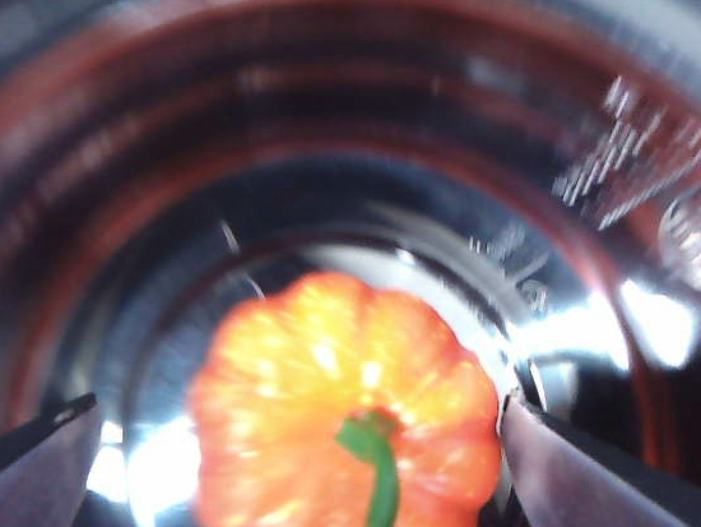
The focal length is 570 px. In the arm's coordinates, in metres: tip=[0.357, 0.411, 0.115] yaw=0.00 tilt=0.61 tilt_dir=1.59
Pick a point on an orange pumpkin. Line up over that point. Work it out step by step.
Orange pumpkin: at (332, 493)
Where the gripper would land: (302, 409)
Error right in the image ~ 0.006 m
Error up in the image ~ -0.017 m
Image right, in the arm's axes = (cos(yaw), sin(yaw)) = (cos(0.00), sin(0.00)) = (1.000, 0.000)
Image up, in the arm's axes = (-sin(yaw), cos(yaw)) = (0.000, 1.000)
Move = error right * image right + error up * image up = 0.006 * (1.000, 0.000) + (-0.017) * (0.000, 1.000) = (0.006, -0.017) m
Goal = tip + move = (0.357, 0.411) + (0.006, -0.017) = (0.363, 0.394) m
Length of the move = sqrt(0.006**2 + (-0.017)**2) = 0.018 m
Lined up before moving (within 0.02 m)? 0.018 < 0.02, so yes
